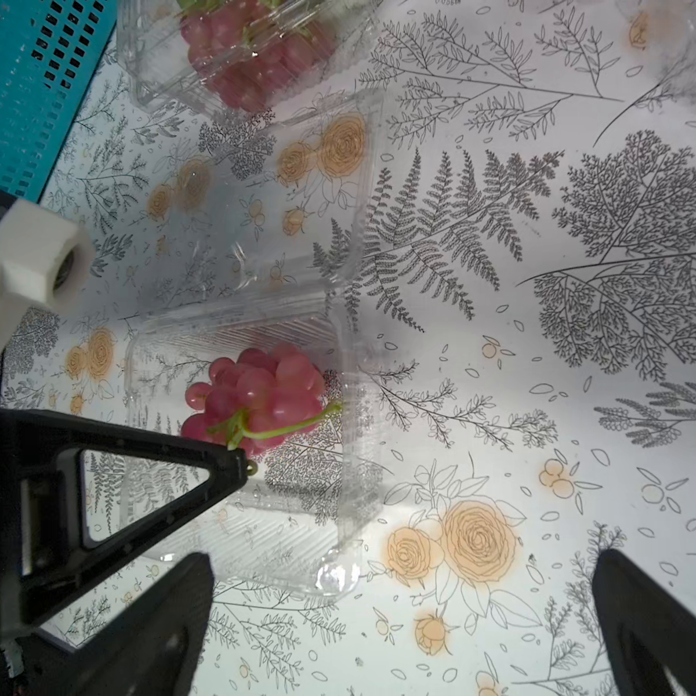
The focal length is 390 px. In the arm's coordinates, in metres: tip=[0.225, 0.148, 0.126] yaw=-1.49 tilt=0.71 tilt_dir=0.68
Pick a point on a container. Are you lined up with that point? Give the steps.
Container: at (255, 269)
Going straight down, the gripper lands at: (499, 479)
Offset right in the picture ≈ -0.172 m
Offset up in the picture ≈ 0.124 m
Picture right, in the arm's axes = (cos(yaw), sin(yaw)) = (cos(-1.49), sin(-1.49)) = (0.081, -0.997)
Picture up, in the arm's axes = (-sin(yaw), cos(yaw)) = (0.997, 0.081)
Move = offset right * picture right + offset up * picture up = -0.172 * (0.081, -0.997) + 0.124 * (0.997, 0.081) = (0.110, 0.182) m
Target = tip + move = (0.225, 0.148) + (0.110, 0.182) = (0.335, 0.330) m
Distance to move = sqrt(0.110^2 + 0.182^2) = 0.213 m
Lined up (within 0.02 m)? 0.213 >= 0.02, so no
